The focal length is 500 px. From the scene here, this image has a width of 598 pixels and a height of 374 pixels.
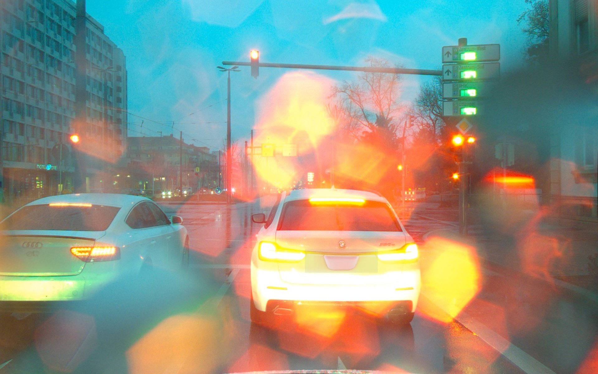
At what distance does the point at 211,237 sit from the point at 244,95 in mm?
28795

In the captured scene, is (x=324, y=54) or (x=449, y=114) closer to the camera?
(x=324, y=54)

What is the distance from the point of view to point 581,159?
16985mm

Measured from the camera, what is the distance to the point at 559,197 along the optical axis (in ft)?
59.8

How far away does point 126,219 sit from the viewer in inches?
227

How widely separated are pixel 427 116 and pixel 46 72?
252 ft

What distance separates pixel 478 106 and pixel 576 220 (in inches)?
204

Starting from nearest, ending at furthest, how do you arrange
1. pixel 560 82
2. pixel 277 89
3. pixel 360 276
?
pixel 360 276 → pixel 560 82 → pixel 277 89

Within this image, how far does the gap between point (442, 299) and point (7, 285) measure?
4222 millimetres

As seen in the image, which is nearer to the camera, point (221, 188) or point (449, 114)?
point (449, 114)

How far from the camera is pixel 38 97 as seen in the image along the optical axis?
7574cm

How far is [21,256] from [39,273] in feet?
0.74

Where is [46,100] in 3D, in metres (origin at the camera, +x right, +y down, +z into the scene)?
(-39.93, -12.38, 78.05)

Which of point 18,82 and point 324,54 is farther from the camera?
point 18,82

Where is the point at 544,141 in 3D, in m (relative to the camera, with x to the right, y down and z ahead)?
(7.55, -1.29, 15.76)

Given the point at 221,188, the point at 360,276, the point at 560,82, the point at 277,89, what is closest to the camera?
the point at 360,276

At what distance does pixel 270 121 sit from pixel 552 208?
55.4m

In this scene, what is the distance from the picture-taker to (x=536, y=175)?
1582 cm

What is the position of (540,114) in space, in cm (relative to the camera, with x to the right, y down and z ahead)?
(742, -206, 1574)

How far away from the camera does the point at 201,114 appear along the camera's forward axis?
4397 centimetres

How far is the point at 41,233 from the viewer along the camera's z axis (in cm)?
507

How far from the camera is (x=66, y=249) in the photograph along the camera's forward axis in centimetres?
503

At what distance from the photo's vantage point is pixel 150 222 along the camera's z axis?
17.6 feet
